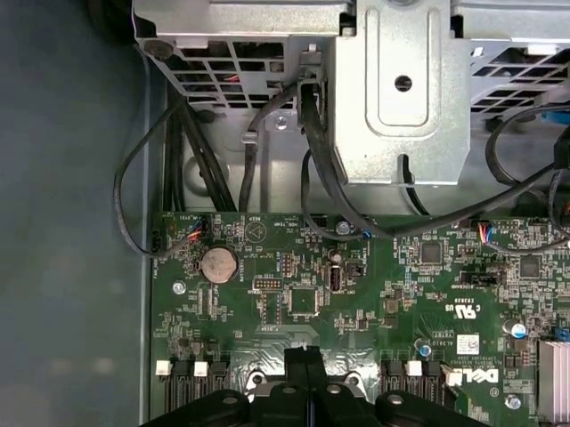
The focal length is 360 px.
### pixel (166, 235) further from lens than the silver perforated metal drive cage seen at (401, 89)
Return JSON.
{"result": true}

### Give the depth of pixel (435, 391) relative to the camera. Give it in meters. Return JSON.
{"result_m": 0.197}

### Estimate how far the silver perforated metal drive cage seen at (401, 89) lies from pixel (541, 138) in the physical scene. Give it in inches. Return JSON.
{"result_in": 6.0}

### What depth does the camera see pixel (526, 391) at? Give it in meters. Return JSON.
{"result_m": 0.203}

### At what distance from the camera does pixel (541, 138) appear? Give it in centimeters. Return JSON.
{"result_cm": 21.9}

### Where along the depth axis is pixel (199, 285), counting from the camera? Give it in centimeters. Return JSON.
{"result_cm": 20.5}

